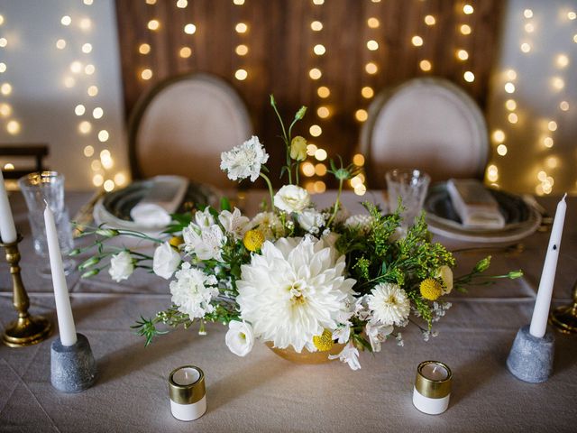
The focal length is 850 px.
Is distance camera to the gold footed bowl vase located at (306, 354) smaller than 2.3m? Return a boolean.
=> True
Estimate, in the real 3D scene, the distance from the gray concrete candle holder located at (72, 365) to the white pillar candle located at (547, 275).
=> 0.74m.
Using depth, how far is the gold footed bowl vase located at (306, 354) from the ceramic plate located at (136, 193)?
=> 0.70m.
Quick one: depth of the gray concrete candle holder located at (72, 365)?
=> 1.32m.
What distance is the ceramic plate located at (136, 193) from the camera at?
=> 1.89m.
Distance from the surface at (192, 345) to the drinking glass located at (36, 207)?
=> 0.44m.
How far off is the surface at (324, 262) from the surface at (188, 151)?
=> 1.09m.
